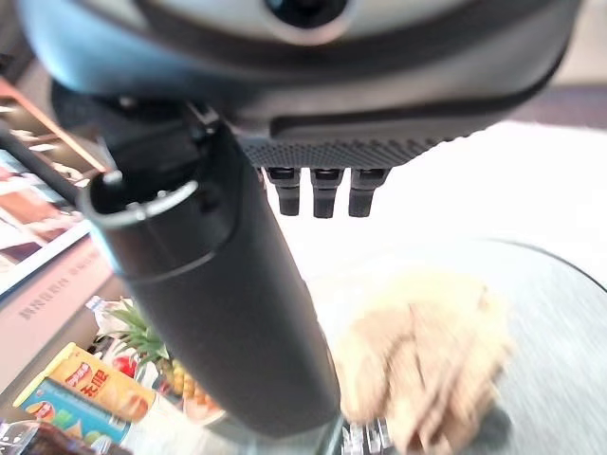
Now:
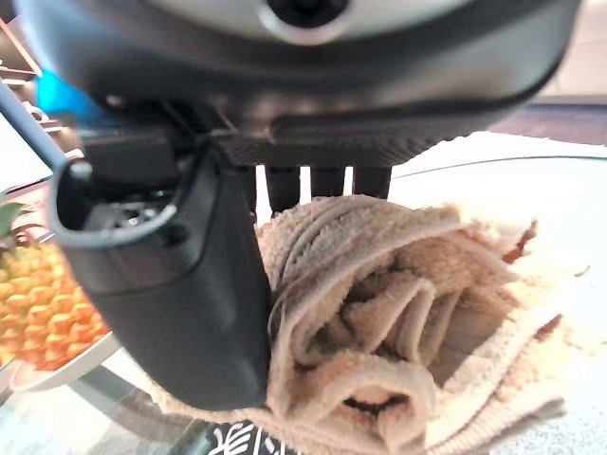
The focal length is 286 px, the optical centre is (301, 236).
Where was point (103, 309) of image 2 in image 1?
on the gripper
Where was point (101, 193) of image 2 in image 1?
on the gripper
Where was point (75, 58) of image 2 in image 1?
on the gripper
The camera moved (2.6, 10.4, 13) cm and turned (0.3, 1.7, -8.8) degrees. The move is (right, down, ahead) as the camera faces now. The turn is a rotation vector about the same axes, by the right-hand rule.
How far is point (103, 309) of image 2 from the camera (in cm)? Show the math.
Same point in image 1: it moves with the camera, so can't triangulate
Depth by eye ≈ 5.6 cm
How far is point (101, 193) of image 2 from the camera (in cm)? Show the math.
Same point in image 1: it moves with the camera, so can't triangulate
Depth by eye ≈ 5.5 cm
